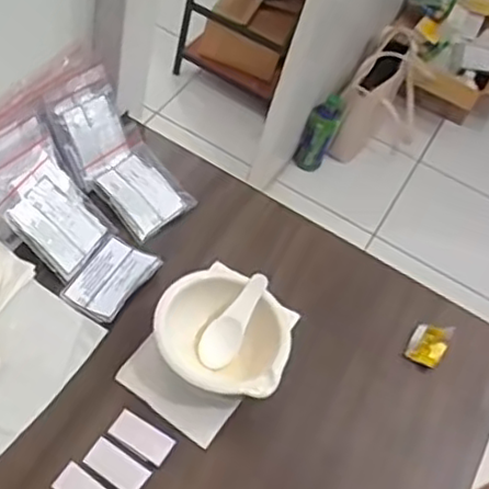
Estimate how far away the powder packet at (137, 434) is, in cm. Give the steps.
Endpoints: (114, 421), (167, 456)
True size ≈ 4.6 cm
Apparent size = √((167 - 114)² + (456 - 421)²) = 64 px
Focal length ≈ 710 px
Depth = focal length × true size / apparent size = 710 × 4.6 / 64 = 51.0 cm
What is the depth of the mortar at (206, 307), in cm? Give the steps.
Endpoints: (155, 308), (290, 353)
True size ≈ 10.7 cm
Apparent size = √((290 - 155)² + (353 - 308)²) = 142 px
Depth = focal length × true size / apparent size = 710 × 10.7 / 142 = 53.5 cm
